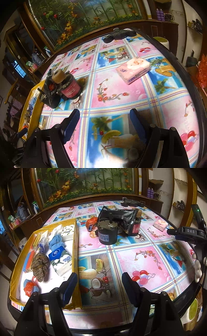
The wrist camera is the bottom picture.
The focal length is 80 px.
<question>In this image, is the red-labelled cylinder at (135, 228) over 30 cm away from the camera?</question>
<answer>no</answer>
